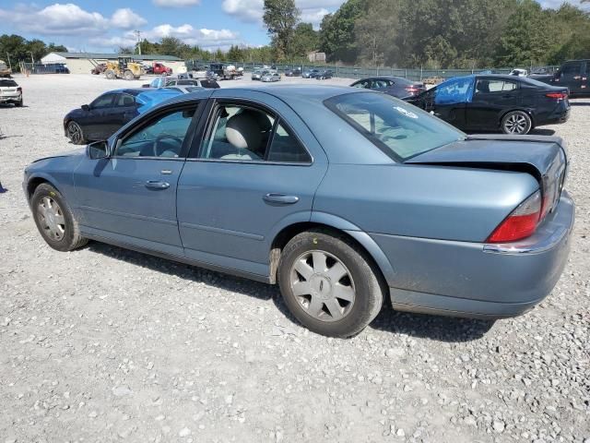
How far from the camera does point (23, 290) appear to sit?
4.06m

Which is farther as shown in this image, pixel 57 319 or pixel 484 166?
pixel 57 319

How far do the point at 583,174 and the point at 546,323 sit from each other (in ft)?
16.9

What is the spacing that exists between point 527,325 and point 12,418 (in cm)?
315

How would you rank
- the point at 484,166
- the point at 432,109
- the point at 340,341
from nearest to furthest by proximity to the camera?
the point at 484,166
the point at 340,341
the point at 432,109

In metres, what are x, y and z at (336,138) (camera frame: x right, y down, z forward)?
(0.25, -0.51, 2.98)

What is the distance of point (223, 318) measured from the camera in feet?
11.5

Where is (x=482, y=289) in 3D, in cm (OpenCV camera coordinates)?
(100, 36, 257)

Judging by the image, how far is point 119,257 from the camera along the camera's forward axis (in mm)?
4723

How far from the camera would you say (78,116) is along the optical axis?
1281cm

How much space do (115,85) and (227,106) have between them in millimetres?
49689

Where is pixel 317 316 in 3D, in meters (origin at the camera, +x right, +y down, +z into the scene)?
(0.15, 0.62, 3.17)

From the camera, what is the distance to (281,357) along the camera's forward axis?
301 cm

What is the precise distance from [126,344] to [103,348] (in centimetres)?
14

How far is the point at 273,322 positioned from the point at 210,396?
847 mm

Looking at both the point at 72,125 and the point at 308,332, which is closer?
the point at 308,332

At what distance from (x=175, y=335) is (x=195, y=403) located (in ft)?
2.51

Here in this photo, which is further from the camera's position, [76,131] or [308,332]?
[76,131]

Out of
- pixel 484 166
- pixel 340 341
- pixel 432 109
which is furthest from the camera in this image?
pixel 432 109

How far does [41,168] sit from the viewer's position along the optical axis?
15.5ft

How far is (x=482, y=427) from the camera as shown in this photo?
2367mm

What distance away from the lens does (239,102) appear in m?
3.49

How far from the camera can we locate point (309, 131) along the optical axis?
307 cm
